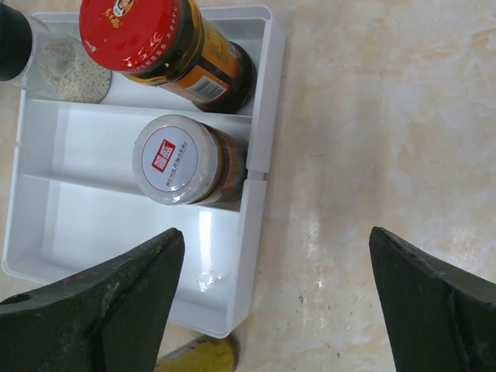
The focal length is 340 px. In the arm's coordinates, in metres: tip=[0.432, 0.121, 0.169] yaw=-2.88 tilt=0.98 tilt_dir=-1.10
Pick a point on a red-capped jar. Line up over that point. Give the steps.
Red-capped jar: at (151, 40)
Where the gripper would land: (330, 224)
Gap right in the picture ≈ -0.076 m
Gap up in the picture ≈ 0.104 m
Picture right, in the arm's axes = (cos(yaw), sin(yaw)) = (cos(-2.88), sin(-2.88)) = (-0.966, -0.259)
Picture up, in the arm's axes = (-sin(yaw), cos(yaw)) = (0.259, -0.966)
Move = gap right × picture right + gap up × picture up = -0.076 × (-0.966, -0.259) + 0.104 × (0.259, -0.966) = (0.100, -0.081) m
Target = tip + move = (0.432, 0.121) + (0.100, -0.081) = (0.532, 0.040) m
Distance to move = √(0.100² + (-0.081)²) = 0.129 m
Already lined up (within 0.02 m)? 0.129 ≥ 0.02, so no
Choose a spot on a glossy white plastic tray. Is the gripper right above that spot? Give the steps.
Glossy white plastic tray: at (83, 216)
Where the gripper would land: (330, 224)
Gap right in the picture ≈ -0.276 m
Gap up in the picture ≈ 0.006 m
Picture right, in the arm's axes = (cos(yaw), sin(yaw)) = (cos(-2.88), sin(-2.88)) = (-0.966, -0.259)
Picture up, in the arm's axes = (-sin(yaw), cos(yaw)) = (0.259, -0.966)
Move = gap right × picture right + gap up × picture up = -0.276 × (-0.966, -0.259) + 0.006 × (0.259, -0.966) = (0.268, 0.066) m
Target = tip + move = (0.432, 0.121) + (0.268, 0.066) = (0.700, 0.187) m
Distance to move = √(0.268² + 0.066²) = 0.276 m
Lined up (within 0.02 m)? 0.276 ≥ 0.02, so no
